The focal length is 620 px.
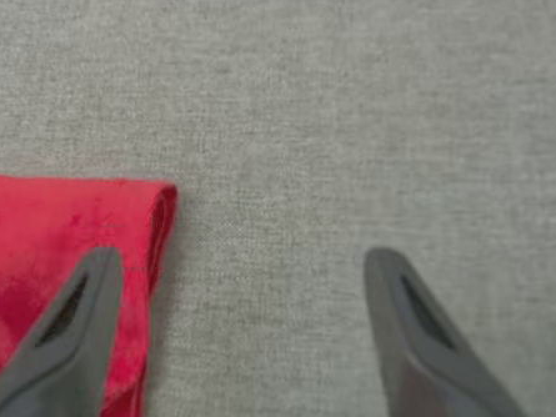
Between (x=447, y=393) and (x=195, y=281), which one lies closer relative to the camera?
(x=447, y=393)

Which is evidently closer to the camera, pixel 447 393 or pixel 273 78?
pixel 447 393

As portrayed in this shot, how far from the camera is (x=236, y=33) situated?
0.584 ft

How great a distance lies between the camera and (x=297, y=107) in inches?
6.60

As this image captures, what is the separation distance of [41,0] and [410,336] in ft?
0.53

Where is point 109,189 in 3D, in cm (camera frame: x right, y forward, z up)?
(-4.5, 15.8, 0.5)

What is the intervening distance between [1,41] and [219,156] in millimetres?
82

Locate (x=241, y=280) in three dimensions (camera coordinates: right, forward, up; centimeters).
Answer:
(-0.9, 15.2, -1.8)

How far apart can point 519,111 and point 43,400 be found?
5.36 inches

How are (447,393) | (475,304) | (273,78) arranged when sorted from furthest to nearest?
(273,78), (475,304), (447,393)

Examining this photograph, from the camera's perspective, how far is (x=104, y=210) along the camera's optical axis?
0.15 metres

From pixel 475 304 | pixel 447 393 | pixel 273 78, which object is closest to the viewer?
pixel 447 393

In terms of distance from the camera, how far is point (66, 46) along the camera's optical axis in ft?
0.59

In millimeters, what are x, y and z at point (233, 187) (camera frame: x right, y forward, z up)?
(-12, 161, 6)

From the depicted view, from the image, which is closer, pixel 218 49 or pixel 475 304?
pixel 475 304

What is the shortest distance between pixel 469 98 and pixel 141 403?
114 mm

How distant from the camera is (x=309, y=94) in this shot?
16.9 centimetres

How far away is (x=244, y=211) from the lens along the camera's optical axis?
15.8cm

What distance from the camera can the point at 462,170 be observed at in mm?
158

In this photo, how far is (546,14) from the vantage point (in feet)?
0.57

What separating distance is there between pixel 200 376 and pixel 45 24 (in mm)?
118

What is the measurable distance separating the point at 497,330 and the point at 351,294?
3.4 centimetres

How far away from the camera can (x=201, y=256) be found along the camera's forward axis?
0.509 ft
